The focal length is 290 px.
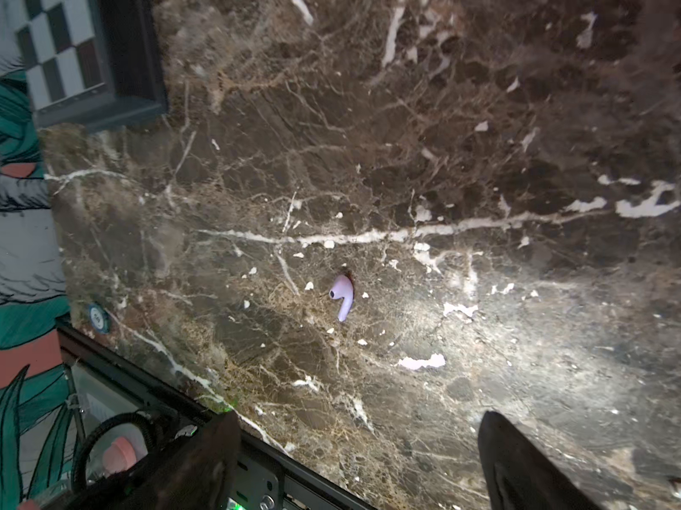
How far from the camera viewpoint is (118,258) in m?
0.33

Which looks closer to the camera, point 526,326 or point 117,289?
point 526,326

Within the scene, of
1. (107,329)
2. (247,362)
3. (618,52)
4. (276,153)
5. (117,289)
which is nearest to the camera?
(618,52)

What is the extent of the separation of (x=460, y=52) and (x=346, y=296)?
0.14m

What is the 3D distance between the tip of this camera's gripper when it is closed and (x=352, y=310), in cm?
11.1

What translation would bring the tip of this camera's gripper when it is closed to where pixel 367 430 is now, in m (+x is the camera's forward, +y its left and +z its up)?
(0.125, -0.016, -0.075)

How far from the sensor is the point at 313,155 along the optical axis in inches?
7.61

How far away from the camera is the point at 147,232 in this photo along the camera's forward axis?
29.5 cm

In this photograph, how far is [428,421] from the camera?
0.19m

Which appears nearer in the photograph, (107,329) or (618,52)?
(618,52)

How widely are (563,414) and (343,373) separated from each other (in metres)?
0.14

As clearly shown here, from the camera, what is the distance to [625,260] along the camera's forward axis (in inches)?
5.04

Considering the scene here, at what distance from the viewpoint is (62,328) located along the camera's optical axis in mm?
441

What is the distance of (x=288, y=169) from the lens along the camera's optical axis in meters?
0.20

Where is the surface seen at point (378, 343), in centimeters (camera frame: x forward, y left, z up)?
(19.9, -2.7, -5.8)

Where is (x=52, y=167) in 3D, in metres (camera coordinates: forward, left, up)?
(0.352, 0.332, 0.095)

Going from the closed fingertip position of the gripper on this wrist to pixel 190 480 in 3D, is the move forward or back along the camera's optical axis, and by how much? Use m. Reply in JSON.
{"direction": "back", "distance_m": 0.025}

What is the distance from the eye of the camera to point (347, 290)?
0.20 metres

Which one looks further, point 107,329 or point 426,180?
point 107,329

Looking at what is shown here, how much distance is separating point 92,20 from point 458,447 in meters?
0.37

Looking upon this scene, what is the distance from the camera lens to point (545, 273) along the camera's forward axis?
0.472 ft

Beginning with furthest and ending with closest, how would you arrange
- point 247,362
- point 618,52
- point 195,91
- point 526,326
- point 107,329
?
point 107,329 > point 247,362 > point 195,91 > point 526,326 > point 618,52

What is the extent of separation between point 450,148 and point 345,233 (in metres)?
0.08

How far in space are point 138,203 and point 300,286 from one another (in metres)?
0.19

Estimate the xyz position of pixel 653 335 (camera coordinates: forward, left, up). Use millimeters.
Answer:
(128, -150, -36)

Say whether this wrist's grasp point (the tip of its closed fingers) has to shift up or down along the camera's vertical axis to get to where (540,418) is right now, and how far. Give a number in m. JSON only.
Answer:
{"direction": "down", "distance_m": 0.036}

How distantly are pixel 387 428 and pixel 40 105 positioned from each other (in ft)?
1.26
